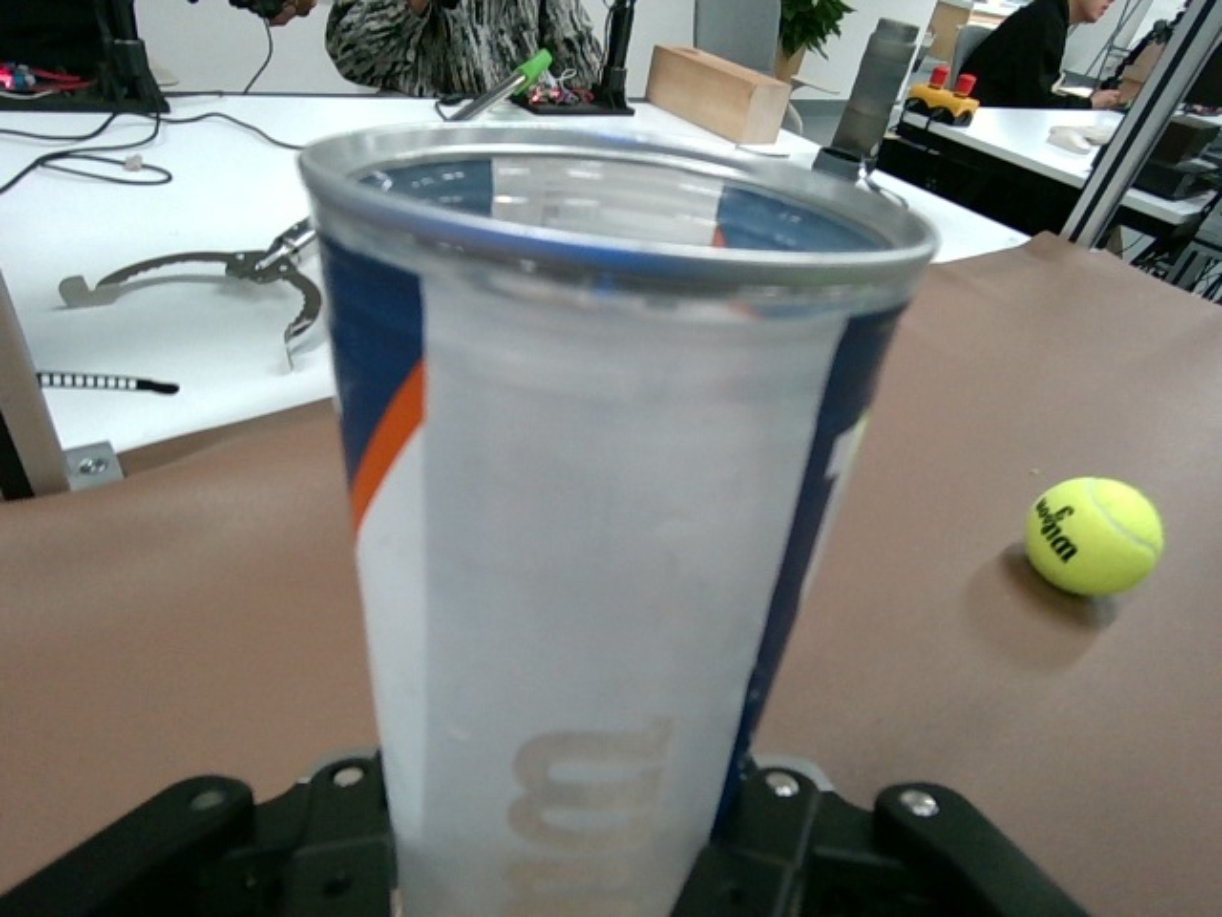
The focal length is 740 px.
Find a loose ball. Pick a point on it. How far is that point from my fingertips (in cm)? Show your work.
Where the fingertips would meet: pixel (570, 746), depth ≈ 16.4 cm
Loose ball: pixel (1091, 537), depth ≈ 39.4 cm
Ahead = object depth - fingertip depth = 39.4 - 16.4 = 23.0 cm
Right of the fingertips ≈ 26.5 cm
Down from the fingertips ≈ -2.4 cm
Distance = √(ahead² + right² + down²) = √(23.0² + 26.5² + (-2.4)²) = 35.2 cm
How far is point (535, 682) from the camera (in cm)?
8.2
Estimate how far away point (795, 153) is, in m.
1.187
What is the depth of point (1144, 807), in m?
0.322
